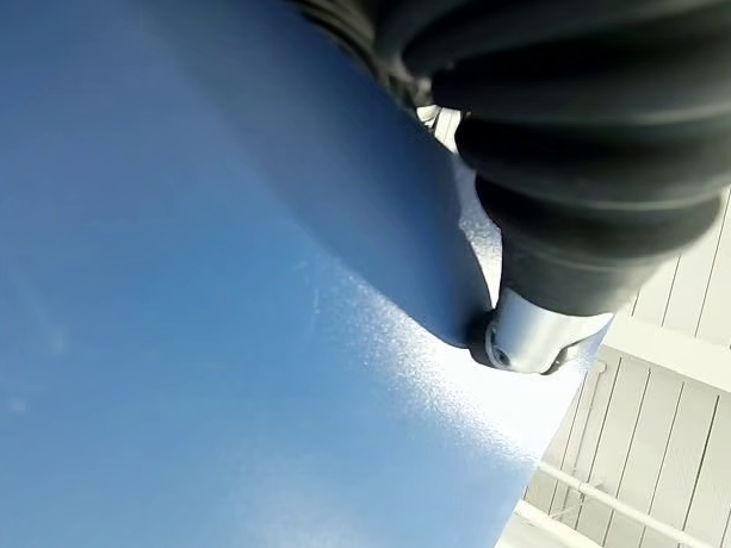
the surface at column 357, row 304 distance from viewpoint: 105 millimetres
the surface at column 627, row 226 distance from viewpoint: 60 millimetres
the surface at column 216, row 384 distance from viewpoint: 88 millimetres
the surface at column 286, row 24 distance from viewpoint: 75 millimetres
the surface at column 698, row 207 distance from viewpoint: 61 millimetres
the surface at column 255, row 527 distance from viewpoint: 106 millimetres
